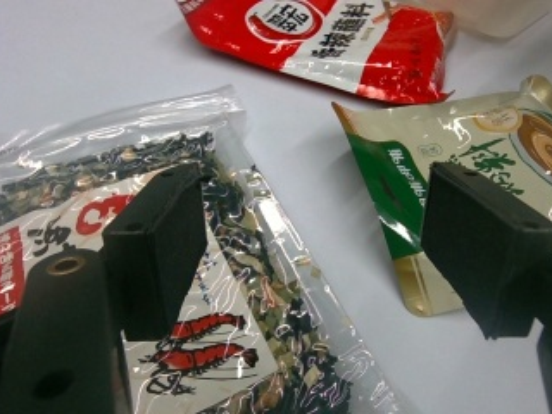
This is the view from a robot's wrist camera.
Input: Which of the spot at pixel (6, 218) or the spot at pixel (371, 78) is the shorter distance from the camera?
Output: The spot at pixel (6, 218).
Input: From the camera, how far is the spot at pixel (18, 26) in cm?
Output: 31 centimeters.
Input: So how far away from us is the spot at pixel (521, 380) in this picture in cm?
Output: 16 centimeters.
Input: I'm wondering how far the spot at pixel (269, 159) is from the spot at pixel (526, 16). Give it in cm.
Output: 26 centimeters.
